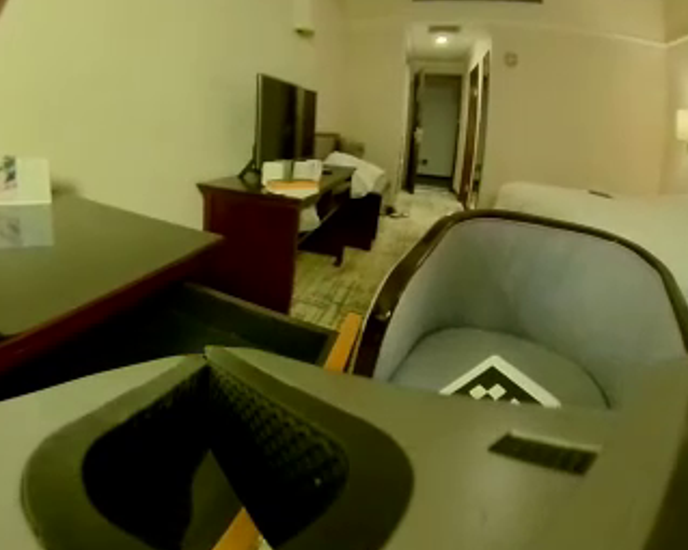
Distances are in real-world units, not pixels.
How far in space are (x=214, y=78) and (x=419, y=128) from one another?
4.28 metres

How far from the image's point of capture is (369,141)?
11.838ft

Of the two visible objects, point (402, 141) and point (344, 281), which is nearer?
point (344, 281)

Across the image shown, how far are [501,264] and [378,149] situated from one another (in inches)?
115.66

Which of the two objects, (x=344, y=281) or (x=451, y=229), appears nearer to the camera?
(x=451, y=229)

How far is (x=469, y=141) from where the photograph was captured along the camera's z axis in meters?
4.55

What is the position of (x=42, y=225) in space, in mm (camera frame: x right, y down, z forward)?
(-512, -60, 398)

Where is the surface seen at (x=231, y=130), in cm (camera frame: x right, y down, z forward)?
(-49.1, -67.1, 135.5)

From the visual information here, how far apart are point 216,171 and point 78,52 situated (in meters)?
0.81

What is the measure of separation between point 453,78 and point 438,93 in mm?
343

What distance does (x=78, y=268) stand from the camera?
320mm

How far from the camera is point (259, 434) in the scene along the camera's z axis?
87 mm

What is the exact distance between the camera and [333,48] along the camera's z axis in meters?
2.67

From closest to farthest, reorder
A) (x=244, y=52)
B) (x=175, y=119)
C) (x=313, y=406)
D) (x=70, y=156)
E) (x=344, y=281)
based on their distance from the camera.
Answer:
(x=313, y=406)
(x=70, y=156)
(x=175, y=119)
(x=244, y=52)
(x=344, y=281)

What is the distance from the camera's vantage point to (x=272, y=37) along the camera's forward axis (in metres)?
1.54

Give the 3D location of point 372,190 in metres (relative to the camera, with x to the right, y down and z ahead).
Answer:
(0.238, -0.645, 2.612)

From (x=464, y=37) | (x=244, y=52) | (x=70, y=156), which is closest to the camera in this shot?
(x=70, y=156)

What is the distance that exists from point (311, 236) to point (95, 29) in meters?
2.07

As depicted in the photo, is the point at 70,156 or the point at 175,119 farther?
the point at 175,119

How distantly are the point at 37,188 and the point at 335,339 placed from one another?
670mm

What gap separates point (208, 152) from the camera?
122.0 cm

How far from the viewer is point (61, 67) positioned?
1.605 feet

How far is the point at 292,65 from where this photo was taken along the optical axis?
1869 mm
